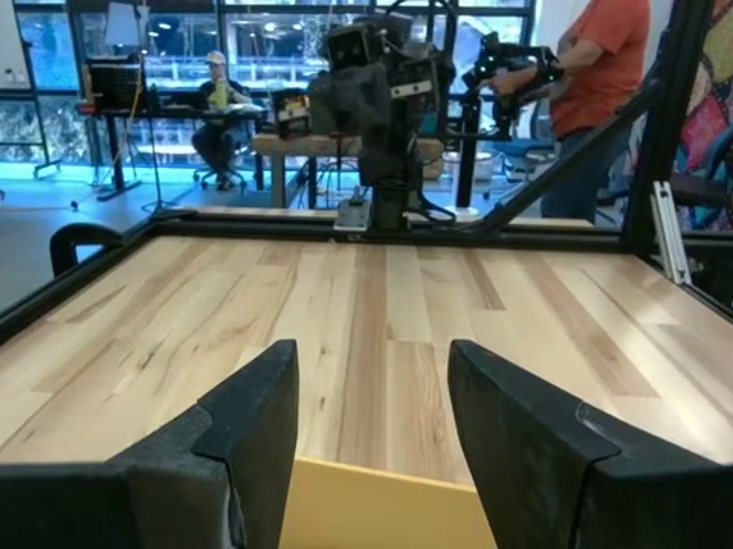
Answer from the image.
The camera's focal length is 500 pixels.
In this photo, of the point at (729, 159) and the point at (432, 400), the one closer to the camera is the point at (432, 400).
The distance between the lens and the point at (654, 334) is 51.8 cm.
The image puts the point at (16, 44) at a depth of 365.6 cm.
The Euclidean distance from the point at (432, 400) to the point at (729, 159) measures 302.8 cm.
Checking the point at (494, 517) against the point at (135, 337), the one with less depth is the point at (494, 517).
